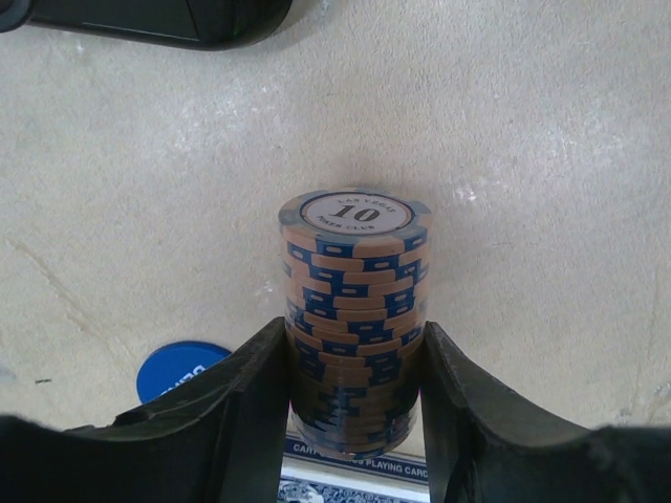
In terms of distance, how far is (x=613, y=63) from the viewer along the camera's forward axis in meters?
0.126

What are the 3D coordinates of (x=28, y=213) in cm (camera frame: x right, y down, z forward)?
(-10.3, -1.3, 16.3)

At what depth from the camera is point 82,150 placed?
15.1cm

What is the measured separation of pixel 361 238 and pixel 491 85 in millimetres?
68

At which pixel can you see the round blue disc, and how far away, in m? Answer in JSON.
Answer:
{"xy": [178, 369], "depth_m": 0.184}

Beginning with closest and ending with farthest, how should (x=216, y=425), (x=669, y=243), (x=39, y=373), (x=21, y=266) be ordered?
(x=216, y=425)
(x=669, y=243)
(x=21, y=266)
(x=39, y=373)

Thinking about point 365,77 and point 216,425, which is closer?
point 216,425

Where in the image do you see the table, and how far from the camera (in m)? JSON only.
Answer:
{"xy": [602, 210], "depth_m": 0.146}

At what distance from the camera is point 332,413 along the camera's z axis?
4.75 inches

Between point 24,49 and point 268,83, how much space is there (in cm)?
7.0

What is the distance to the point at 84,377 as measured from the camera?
19.5 cm

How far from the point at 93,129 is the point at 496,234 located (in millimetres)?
135

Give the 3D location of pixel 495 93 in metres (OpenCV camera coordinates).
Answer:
(0.049, -0.048, 0.133)

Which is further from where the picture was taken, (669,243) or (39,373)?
(39,373)

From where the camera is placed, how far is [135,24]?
117 mm

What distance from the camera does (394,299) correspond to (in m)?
0.109

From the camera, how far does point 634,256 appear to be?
15.3cm

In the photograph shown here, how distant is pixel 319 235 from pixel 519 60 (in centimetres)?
8.2

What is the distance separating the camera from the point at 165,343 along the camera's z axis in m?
0.184

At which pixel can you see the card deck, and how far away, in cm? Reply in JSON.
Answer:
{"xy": [350, 474], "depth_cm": 18.9}
